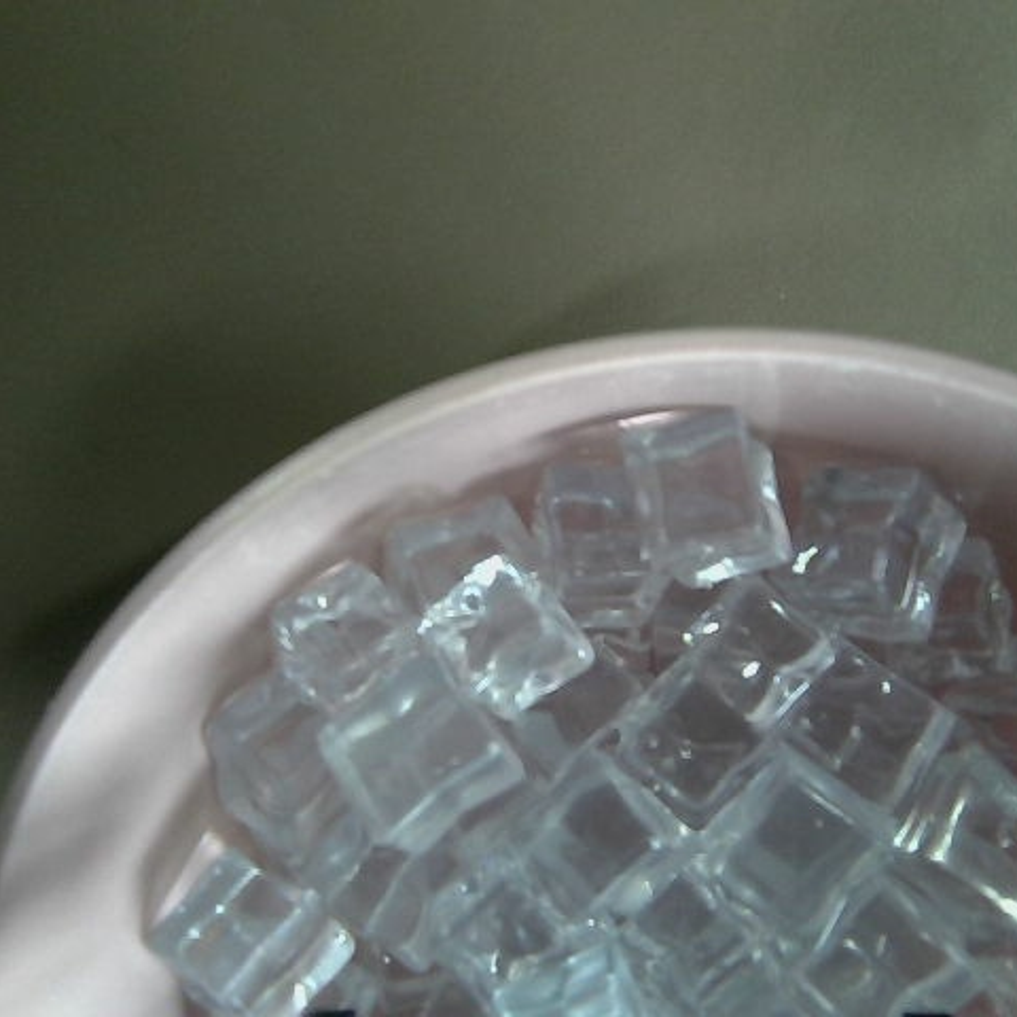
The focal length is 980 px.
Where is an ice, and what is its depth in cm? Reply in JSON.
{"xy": [710, 509], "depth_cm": 15.7}
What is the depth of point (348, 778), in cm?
15.8
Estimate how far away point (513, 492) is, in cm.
17.5
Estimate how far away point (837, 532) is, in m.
0.162
